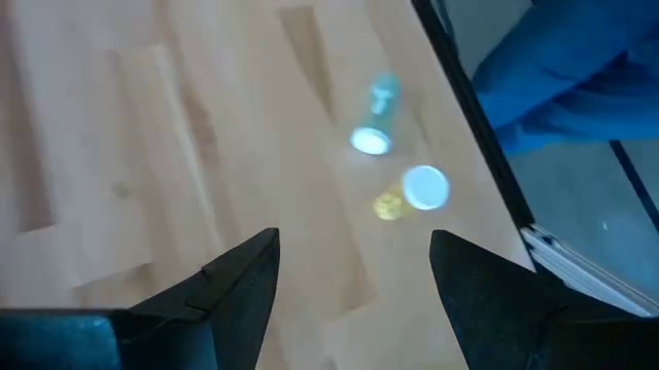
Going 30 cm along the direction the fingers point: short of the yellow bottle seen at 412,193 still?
No.
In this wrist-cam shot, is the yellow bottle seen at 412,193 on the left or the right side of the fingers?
right
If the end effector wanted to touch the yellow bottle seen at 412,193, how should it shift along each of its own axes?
4.7 cm right / 3.0 cm down / 12.7 cm forward.
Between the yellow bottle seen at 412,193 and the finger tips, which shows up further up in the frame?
The yellow bottle seen at 412,193.
